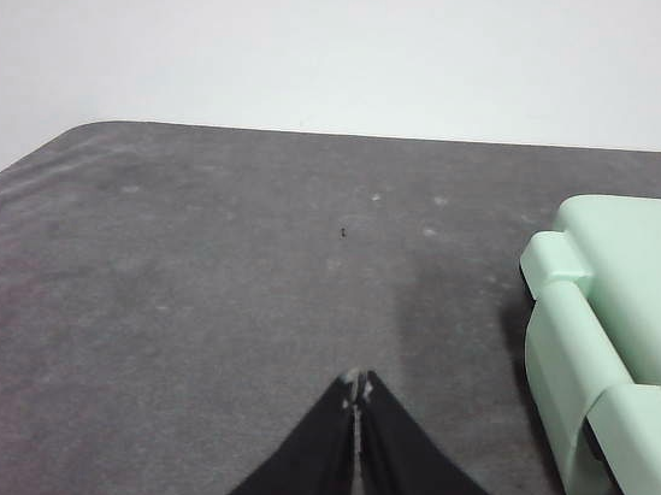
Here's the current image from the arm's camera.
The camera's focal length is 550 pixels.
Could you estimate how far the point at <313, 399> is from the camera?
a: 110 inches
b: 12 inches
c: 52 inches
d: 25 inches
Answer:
b
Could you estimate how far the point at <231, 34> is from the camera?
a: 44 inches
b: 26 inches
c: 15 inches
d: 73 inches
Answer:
b
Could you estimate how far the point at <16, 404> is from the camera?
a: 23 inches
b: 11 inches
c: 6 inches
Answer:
b
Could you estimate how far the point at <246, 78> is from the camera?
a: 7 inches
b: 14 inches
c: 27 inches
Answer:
c
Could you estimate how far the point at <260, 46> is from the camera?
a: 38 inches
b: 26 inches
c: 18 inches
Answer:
b
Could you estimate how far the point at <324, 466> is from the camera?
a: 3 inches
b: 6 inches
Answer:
a
